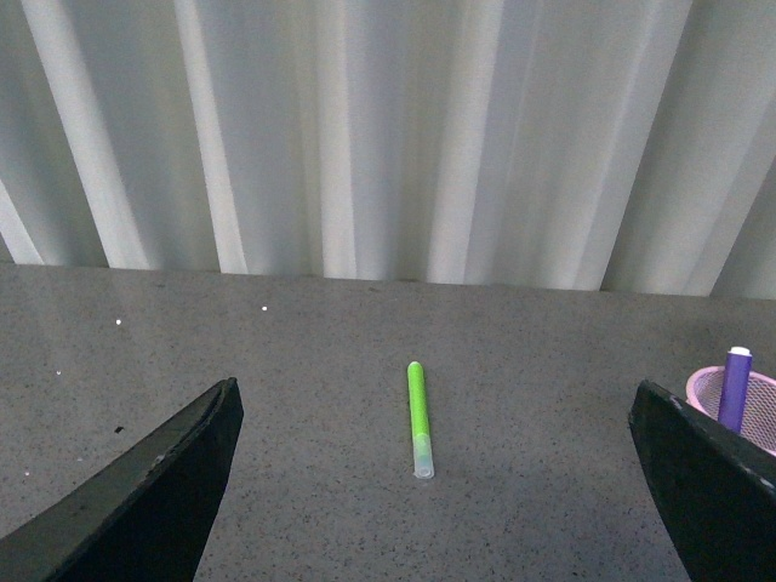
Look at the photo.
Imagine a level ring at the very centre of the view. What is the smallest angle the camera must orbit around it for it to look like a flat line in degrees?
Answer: 31°
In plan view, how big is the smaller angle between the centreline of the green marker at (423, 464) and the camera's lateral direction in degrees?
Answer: 89°
